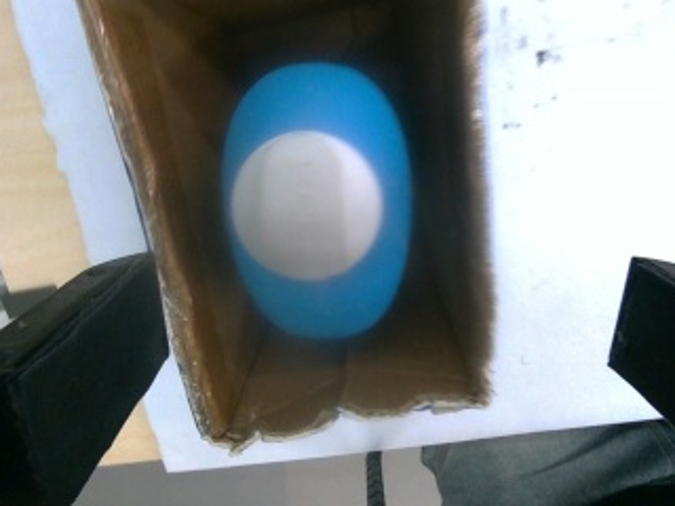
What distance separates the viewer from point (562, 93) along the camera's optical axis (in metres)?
0.269

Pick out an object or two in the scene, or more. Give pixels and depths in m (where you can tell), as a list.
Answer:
- bottle [317, 285]
- box [201, 211]: 0.170 m

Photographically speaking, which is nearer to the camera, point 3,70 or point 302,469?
point 3,70

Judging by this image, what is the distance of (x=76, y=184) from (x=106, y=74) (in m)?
0.211

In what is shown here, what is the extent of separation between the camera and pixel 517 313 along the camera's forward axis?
1.006 feet

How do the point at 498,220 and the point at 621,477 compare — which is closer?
the point at 498,220

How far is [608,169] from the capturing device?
27.9 cm

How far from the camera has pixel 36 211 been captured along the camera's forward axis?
32.1cm

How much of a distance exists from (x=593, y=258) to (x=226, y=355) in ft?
0.803

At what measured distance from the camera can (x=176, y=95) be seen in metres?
0.161

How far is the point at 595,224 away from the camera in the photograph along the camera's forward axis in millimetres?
289

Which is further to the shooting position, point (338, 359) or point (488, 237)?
point (488, 237)

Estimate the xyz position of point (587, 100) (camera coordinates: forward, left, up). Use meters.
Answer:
(0.269, -0.149, 0.091)

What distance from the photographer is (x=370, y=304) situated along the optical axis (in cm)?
14.0

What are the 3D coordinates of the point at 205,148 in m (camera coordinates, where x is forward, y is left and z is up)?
(0.183, 0.052, 0.042)

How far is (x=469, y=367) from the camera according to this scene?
0.479ft

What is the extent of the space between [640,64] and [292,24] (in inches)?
8.02

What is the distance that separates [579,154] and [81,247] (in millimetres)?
338
